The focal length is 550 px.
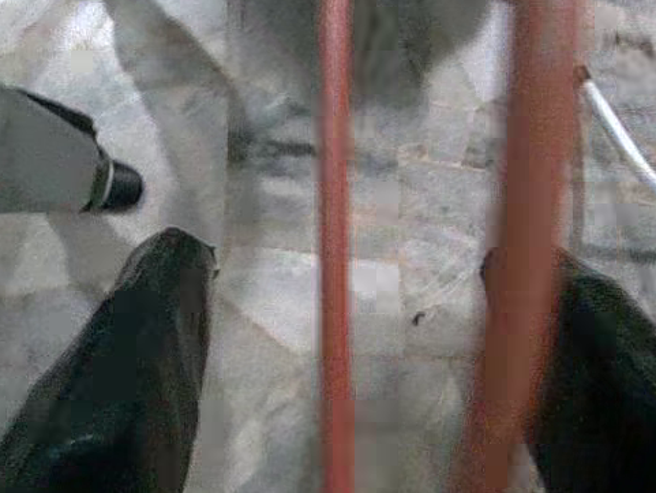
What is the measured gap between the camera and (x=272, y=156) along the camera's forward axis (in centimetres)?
77.8

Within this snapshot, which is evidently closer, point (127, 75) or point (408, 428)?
point (127, 75)

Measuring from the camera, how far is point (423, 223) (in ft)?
2.744

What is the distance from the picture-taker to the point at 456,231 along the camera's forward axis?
0.849m

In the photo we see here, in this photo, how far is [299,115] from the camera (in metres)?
0.779

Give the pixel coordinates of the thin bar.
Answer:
(337, 124)

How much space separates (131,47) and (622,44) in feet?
2.480

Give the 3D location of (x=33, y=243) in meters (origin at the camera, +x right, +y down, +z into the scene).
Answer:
(-0.396, -0.003, 0.726)

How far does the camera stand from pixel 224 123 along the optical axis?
0.760m

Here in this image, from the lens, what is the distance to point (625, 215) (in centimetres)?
91.9

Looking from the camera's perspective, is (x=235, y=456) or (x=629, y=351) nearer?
(x=629, y=351)

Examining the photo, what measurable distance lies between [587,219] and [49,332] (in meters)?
0.830

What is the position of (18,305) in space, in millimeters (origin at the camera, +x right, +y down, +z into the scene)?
(-419, 79, 732)

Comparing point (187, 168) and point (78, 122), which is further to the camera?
point (187, 168)

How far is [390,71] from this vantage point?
2.630ft

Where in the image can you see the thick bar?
(532, 193)

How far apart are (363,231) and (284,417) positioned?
305 millimetres

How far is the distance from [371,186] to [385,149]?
0.057 m

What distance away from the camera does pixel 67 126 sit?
0.351 metres
